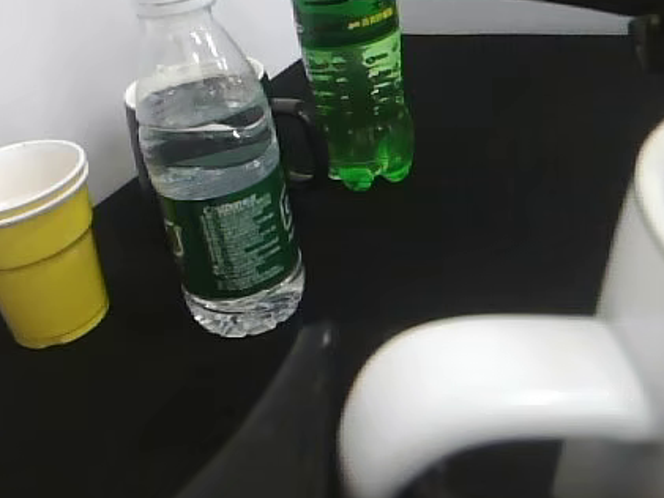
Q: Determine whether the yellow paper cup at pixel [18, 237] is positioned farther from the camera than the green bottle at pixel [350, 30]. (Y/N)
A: N
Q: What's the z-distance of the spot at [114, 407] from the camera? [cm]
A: 34.7 centimeters
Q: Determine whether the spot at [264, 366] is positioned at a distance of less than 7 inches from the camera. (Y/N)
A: N
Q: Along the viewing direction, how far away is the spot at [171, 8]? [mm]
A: 310 millimeters
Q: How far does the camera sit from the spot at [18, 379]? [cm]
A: 37.4 centimeters
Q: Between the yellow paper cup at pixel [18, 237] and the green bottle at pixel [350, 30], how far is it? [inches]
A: 8.2 inches
